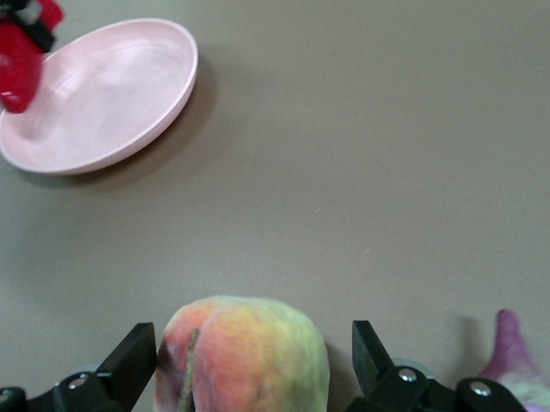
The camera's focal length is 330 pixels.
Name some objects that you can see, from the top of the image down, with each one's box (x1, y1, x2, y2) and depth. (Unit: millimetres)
red plastic object: [0, 0, 64, 113]; 251 mm
pink plate: [0, 19, 198, 174]; 334 mm
peach: [154, 296, 329, 412]; 130 mm

